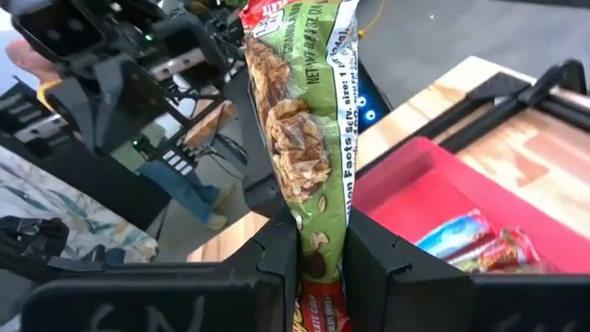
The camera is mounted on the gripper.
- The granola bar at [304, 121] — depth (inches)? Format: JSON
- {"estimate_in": 3.4}
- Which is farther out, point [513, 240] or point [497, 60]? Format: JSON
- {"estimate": "point [497, 60]"}
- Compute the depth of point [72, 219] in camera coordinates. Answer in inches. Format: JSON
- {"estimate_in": 102.4}
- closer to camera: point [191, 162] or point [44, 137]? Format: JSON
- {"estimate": "point [44, 137]"}
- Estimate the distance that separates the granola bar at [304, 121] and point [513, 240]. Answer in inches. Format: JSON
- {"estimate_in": 12.6}
